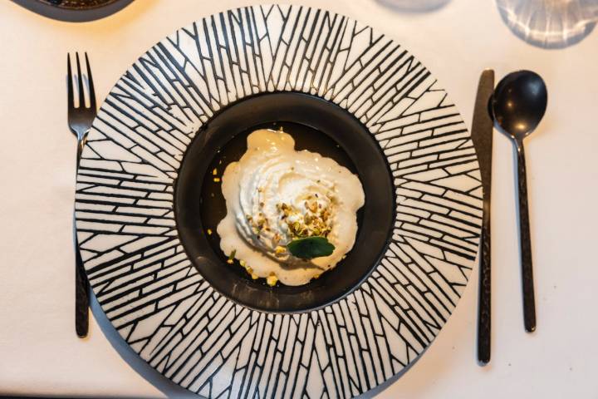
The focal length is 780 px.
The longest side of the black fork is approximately 21 cm.
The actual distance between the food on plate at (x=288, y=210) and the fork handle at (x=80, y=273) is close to 16 cm.
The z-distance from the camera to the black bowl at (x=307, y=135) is 62 cm.
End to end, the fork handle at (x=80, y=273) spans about 15 cm.
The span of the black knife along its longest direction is 23 cm.
